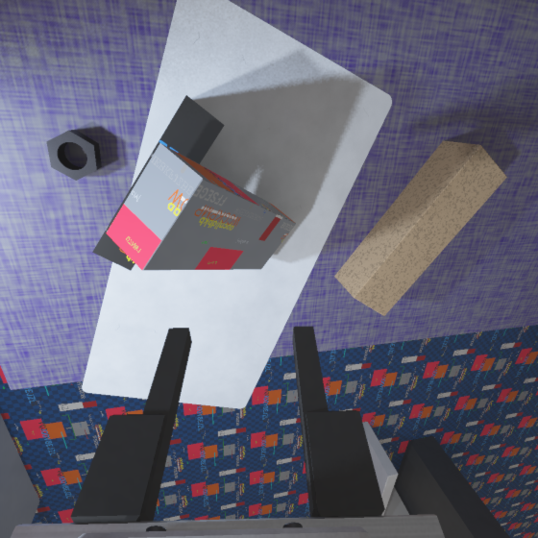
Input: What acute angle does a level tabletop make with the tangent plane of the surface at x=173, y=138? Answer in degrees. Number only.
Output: 0
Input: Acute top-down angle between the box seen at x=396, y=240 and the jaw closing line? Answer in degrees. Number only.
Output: 54
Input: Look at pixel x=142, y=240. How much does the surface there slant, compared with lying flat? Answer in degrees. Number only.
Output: 42
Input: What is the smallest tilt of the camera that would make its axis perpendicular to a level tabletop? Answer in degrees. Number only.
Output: 29
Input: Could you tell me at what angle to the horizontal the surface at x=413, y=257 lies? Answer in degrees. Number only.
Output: 0
